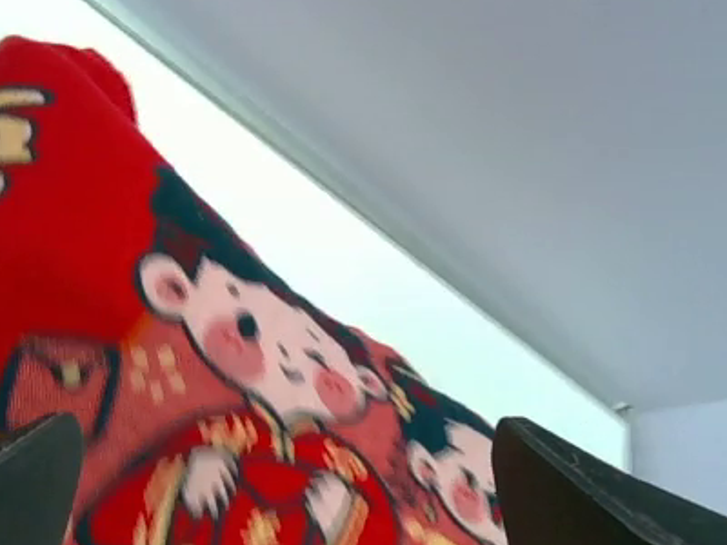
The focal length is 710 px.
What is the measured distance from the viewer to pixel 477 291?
32.11 inches

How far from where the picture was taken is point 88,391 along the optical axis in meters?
0.259

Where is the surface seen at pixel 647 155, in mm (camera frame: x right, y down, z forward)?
(244, -100, 635)

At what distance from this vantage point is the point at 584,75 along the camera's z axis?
0.576 m

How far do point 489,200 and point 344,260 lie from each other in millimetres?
162

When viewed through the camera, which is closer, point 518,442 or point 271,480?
point 518,442

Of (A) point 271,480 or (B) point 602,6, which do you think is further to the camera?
(B) point 602,6

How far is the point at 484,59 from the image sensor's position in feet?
1.884

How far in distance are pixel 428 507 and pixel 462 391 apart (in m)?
0.383

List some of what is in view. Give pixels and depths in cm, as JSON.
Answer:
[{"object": "pillowcase", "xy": [195, 538], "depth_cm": 26.6}]

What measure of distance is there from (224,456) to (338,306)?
352 mm

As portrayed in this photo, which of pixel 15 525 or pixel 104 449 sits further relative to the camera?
pixel 104 449

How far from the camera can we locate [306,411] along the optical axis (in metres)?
0.325

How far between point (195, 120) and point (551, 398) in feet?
1.815

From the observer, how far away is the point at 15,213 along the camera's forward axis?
0.910 feet

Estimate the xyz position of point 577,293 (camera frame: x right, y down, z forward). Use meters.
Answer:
(0.243, 0.025, 0.821)

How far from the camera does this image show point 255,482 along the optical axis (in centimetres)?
29.2

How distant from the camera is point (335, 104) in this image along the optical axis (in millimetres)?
630
